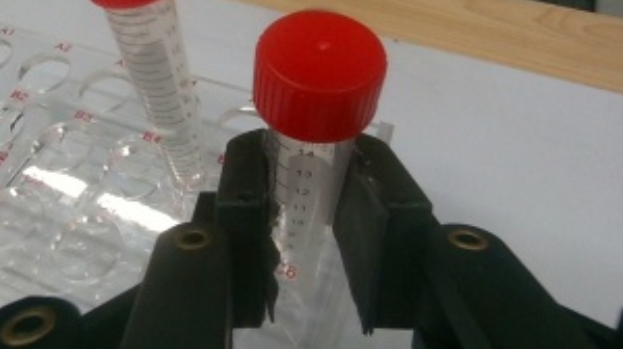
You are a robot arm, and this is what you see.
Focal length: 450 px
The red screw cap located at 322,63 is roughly two centimetres across.
